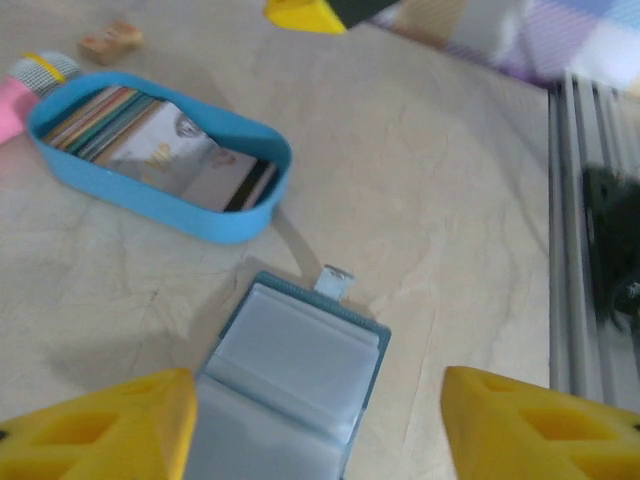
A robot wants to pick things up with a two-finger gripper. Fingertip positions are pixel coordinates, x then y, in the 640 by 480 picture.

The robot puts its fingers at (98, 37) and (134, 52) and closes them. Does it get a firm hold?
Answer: Yes

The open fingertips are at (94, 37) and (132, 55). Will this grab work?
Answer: Yes

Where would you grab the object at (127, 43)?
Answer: [[78, 40], [126, 64]]

